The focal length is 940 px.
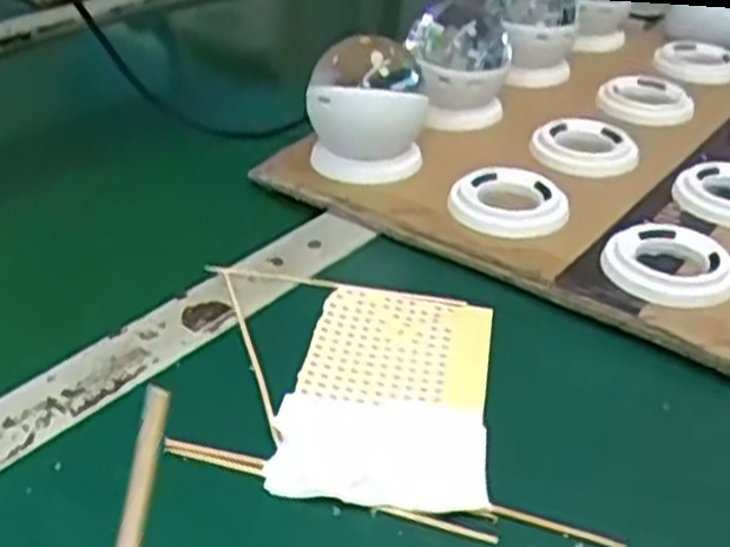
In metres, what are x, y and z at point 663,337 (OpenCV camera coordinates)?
(0.157, 0.034, 0.493)

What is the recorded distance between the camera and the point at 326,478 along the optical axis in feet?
1.30

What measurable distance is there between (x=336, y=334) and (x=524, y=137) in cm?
25.0

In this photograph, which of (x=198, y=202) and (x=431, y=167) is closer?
(x=431, y=167)

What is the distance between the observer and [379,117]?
2.083ft

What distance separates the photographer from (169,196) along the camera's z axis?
29.37 inches

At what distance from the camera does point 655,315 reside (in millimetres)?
506

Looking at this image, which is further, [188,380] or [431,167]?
[431,167]

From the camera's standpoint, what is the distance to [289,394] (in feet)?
1.45

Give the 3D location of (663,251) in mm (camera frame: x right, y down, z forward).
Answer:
(178, -13, 561)

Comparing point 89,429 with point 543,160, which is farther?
point 543,160

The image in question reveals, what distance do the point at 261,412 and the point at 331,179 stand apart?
241 millimetres

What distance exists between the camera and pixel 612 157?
68.4cm

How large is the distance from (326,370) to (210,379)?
5.7 cm

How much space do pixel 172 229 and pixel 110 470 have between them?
0.38 m

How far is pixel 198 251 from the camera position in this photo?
75.1cm

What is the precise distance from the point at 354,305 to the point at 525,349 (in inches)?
3.74

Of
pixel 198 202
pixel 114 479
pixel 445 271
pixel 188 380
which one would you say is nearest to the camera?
pixel 114 479

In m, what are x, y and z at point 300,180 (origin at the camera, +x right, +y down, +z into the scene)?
(-0.043, -0.061, 0.624)

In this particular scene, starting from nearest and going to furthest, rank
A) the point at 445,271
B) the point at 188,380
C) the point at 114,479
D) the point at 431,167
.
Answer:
the point at 114,479, the point at 188,380, the point at 445,271, the point at 431,167

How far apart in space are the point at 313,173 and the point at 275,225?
0.06m

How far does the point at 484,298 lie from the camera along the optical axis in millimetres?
564

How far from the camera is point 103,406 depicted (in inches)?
17.42
